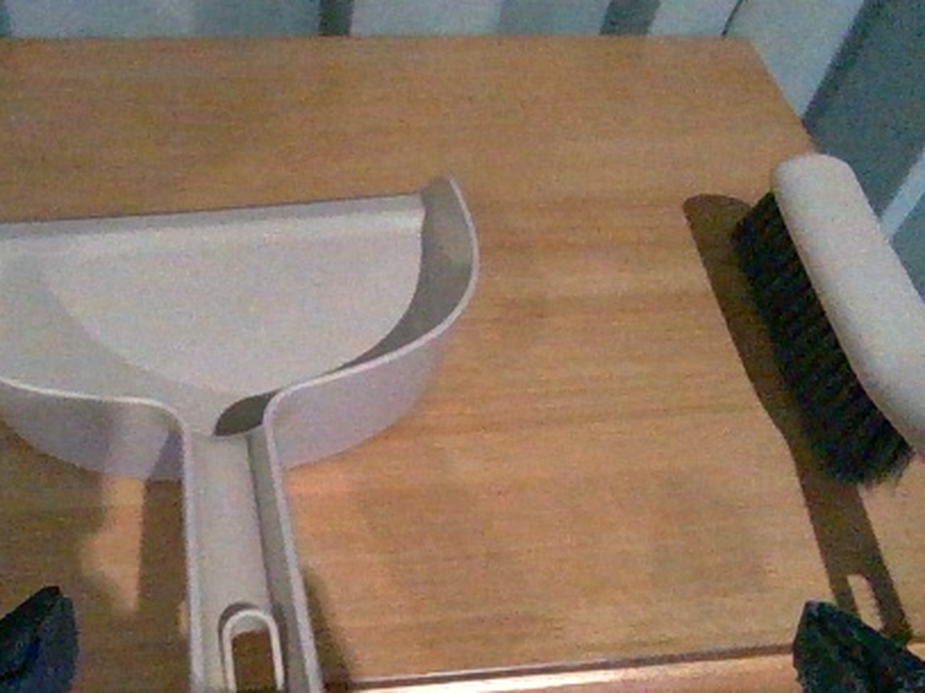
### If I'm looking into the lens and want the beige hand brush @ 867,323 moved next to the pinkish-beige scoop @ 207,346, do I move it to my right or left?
right

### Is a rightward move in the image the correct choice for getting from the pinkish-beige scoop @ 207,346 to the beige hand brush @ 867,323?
yes

